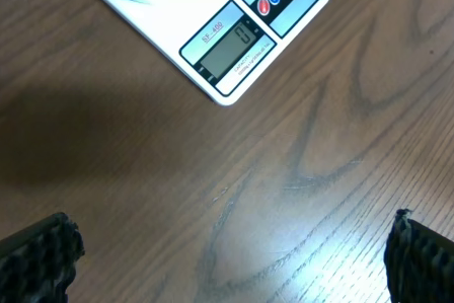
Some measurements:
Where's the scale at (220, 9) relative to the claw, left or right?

left

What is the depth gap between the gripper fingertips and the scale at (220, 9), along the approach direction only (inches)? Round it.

9 inches

